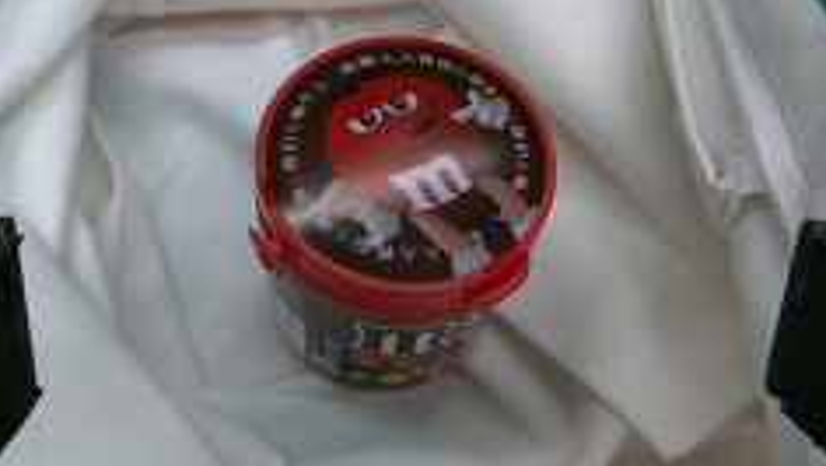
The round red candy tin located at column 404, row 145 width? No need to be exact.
Probably around 6cm.
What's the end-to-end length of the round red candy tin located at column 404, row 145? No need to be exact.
I'd guess 8cm.
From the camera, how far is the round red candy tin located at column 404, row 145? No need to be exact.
I'd say 16cm.
